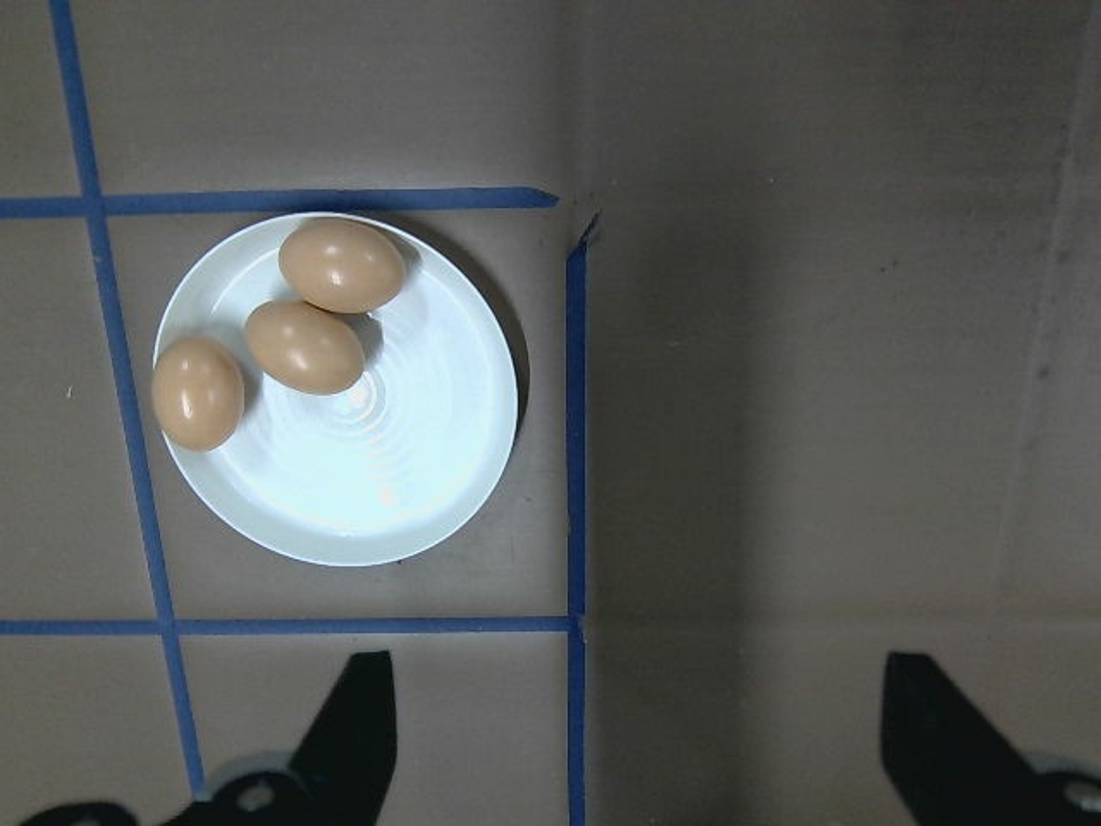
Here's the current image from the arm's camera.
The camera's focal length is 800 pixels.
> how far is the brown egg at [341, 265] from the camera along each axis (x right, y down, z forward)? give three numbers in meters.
[-0.099, -0.068, 0.365]
